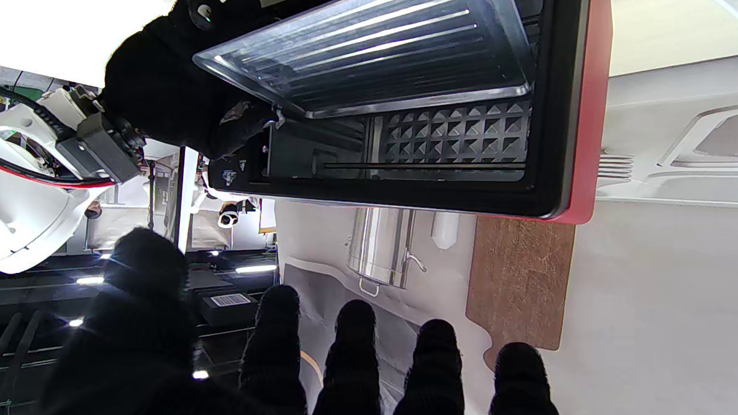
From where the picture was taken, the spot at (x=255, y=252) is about 458.0 centimeters away.
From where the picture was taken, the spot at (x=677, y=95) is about 39.9 centimeters away.
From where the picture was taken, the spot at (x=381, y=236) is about 75.5 centimeters away.
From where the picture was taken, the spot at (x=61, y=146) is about 22.0 centimeters away.
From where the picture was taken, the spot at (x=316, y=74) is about 26.6 centimeters away.
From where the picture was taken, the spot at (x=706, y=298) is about 37.8 centimeters away.
